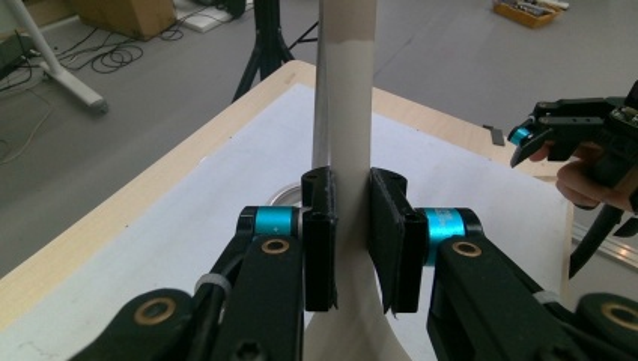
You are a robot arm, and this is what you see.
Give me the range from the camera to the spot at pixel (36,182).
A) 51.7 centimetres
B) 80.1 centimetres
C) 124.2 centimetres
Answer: C)
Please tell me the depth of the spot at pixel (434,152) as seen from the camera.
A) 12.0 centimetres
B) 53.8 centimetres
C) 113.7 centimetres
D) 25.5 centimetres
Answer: B)
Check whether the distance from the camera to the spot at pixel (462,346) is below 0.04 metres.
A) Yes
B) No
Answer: B)
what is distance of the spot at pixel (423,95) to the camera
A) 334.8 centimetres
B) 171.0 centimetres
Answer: B)
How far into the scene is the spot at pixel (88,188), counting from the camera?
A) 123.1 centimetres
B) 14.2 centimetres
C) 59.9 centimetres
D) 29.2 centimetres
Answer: A)
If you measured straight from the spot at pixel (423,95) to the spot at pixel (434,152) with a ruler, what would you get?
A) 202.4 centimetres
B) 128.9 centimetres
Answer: B)
